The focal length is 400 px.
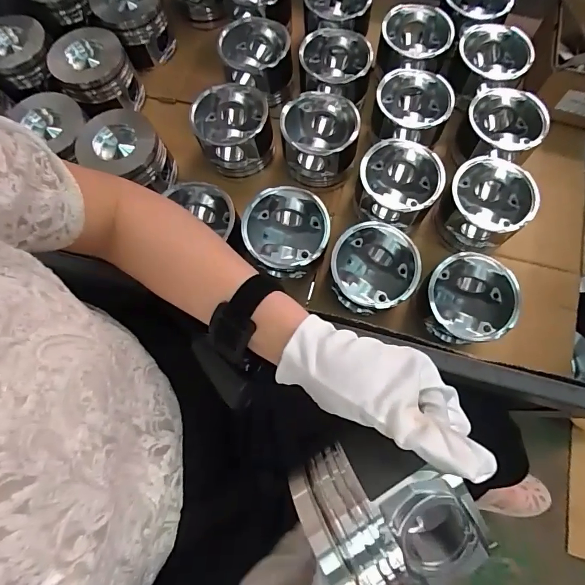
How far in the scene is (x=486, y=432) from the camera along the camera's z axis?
0.675 m

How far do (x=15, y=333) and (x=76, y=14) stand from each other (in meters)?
0.738

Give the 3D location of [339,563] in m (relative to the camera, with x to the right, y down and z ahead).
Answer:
(0.030, 0.166, 0.254)

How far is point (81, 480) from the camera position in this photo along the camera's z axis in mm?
233

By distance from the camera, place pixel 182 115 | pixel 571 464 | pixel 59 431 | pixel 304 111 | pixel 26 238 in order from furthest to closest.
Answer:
pixel 571 464, pixel 182 115, pixel 304 111, pixel 26 238, pixel 59 431

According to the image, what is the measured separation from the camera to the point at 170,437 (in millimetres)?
344

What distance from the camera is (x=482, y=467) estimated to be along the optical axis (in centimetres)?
22.2

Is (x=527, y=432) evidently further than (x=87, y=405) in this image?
Yes

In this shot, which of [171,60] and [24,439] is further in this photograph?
[171,60]

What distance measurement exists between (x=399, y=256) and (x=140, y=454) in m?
0.371

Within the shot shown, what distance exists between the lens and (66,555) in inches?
8.61

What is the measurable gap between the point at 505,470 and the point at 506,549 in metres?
0.476

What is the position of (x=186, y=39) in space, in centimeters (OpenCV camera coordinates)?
(-20.5, -49.4, 75.8)

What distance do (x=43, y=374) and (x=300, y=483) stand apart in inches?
6.81

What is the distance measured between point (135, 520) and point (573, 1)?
3.059 feet

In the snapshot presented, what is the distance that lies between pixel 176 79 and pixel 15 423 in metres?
0.756

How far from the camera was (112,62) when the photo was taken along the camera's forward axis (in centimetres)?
63.5

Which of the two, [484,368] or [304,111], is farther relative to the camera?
[304,111]

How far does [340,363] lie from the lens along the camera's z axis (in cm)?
26.3

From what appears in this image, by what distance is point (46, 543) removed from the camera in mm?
208

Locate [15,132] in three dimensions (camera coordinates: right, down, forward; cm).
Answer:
(-18.6, -10.8, 27.1)

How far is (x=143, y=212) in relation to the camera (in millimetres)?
338

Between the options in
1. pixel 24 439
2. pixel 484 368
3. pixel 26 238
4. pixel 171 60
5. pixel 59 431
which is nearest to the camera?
pixel 24 439
